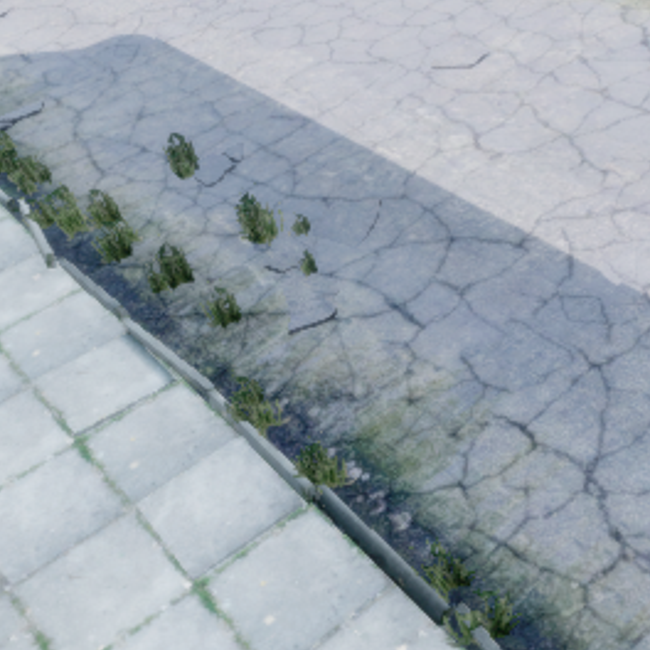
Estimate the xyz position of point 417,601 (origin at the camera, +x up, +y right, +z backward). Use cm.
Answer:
(-181, 59, -491)

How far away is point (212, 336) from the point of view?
7.71m

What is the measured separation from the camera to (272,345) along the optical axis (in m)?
7.40

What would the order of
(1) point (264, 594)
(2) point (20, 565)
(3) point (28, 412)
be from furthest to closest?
1. (3) point (28, 412)
2. (2) point (20, 565)
3. (1) point (264, 594)

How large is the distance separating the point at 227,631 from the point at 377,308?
3358 mm

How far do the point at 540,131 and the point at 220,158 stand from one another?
12.2ft

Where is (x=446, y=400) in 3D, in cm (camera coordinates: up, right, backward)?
(-62, 100, -636)

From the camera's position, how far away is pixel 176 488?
628 cm

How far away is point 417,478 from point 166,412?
236 cm

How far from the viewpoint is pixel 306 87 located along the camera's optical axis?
11.3 m

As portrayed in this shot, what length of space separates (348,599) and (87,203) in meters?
6.44

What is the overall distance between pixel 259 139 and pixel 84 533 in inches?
227

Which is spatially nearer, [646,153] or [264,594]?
[264,594]

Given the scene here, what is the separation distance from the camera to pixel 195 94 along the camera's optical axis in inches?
464

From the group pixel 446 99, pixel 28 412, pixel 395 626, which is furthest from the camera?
pixel 446 99

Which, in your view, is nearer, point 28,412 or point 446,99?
point 28,412

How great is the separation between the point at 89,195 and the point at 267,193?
2.14 metres

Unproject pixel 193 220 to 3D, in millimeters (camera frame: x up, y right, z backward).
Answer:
(1005, -1305, -9348)

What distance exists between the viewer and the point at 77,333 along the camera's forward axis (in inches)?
323

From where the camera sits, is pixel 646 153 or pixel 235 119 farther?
pixel 235 119

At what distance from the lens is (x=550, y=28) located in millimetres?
11291

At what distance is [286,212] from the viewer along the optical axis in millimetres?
9078

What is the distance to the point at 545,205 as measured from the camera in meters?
8.16
